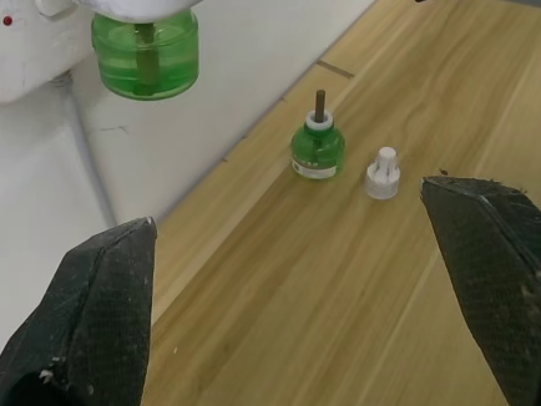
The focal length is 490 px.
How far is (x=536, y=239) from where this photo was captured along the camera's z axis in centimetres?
7.2

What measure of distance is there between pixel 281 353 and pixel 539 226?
0.928 feet

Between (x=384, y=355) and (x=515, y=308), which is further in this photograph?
(x=384, y=355)

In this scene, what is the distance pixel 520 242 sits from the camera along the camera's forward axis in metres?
0.07

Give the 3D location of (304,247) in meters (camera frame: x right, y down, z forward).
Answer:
(0.027, 0.035, 0.394)

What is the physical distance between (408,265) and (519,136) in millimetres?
190

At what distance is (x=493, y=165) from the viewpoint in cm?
44.1

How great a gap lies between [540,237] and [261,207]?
35.0 cm

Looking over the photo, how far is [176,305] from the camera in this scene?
36.3cm

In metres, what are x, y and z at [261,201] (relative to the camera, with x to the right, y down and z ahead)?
(-0.008, -0.002, 0.424)

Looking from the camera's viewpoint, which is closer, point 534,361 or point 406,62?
point 534,361

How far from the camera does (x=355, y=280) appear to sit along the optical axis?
37.3 cm

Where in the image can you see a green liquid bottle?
(147,52)

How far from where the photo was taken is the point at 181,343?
34.5 cm

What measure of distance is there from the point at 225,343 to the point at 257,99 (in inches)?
9.62

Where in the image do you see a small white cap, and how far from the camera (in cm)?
(384, 172), 41.2 cm

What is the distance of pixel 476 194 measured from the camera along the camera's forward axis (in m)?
0.09

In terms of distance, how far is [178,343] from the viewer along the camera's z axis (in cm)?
34.5

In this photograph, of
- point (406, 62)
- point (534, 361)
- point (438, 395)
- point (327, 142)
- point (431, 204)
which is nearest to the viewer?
point (534, 361)
